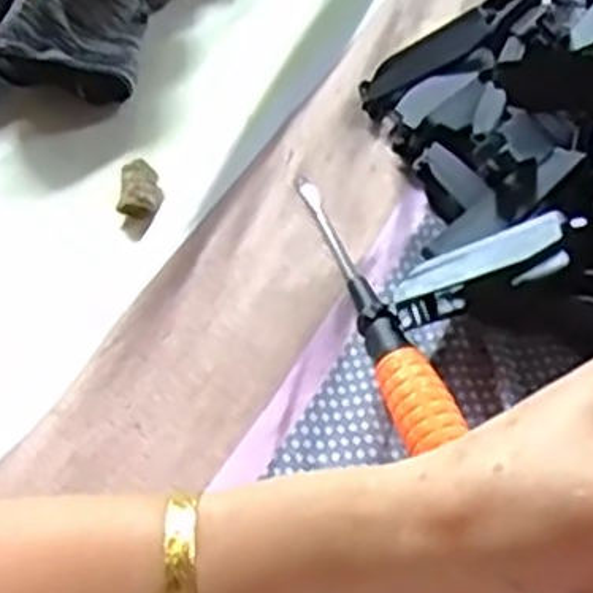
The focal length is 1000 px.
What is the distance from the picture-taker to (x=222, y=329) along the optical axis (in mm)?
386

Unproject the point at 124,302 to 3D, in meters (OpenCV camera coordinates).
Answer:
(-0.068, 0.002, 0.392)

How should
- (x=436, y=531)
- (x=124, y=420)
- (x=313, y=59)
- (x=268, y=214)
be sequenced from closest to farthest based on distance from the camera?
(x=436, y=531) → (x=124, y=420) → (x=268, y=214) → (x=313, y=59)

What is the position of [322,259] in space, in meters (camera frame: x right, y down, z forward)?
(0.010, -0.015, 0.406)

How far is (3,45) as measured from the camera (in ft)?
1.463

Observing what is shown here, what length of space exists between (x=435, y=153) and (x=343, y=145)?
46 millimetres

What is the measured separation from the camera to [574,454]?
23.2 centimetres

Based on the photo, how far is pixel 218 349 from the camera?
1.243 feet

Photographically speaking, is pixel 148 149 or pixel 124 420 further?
pixel 148 149

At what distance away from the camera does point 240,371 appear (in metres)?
0.372

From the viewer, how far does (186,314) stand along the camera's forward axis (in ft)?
1.278

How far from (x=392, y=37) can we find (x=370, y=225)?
0.127 metres

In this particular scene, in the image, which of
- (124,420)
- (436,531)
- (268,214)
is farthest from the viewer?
(268,214)

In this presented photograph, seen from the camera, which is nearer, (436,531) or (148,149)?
(436,531)

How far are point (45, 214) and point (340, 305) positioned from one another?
0.450ft

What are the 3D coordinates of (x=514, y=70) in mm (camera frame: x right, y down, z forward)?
(88, -91, 412)

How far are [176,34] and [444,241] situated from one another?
0.207 metres

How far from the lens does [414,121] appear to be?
1.442 ft

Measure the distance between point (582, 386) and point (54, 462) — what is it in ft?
0.627

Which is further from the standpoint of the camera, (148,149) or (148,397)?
(148,149)

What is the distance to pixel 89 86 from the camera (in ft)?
1.535

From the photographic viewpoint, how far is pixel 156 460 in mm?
352

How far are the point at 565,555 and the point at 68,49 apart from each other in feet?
1.105
